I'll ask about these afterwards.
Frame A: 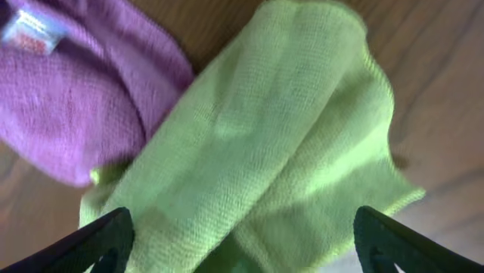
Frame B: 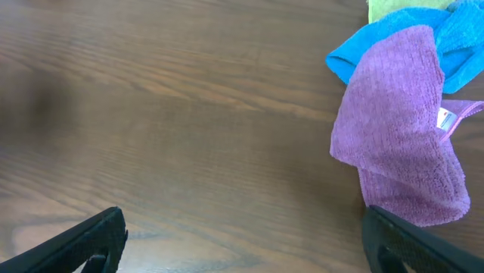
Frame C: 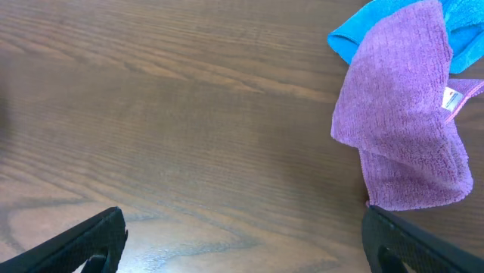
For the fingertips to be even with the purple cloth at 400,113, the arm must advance 7 inches.
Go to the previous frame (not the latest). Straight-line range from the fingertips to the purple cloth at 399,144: 10 inches.
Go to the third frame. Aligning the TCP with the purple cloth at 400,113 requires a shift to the right.
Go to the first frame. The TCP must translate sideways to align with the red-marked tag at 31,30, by 4 inches to the left.
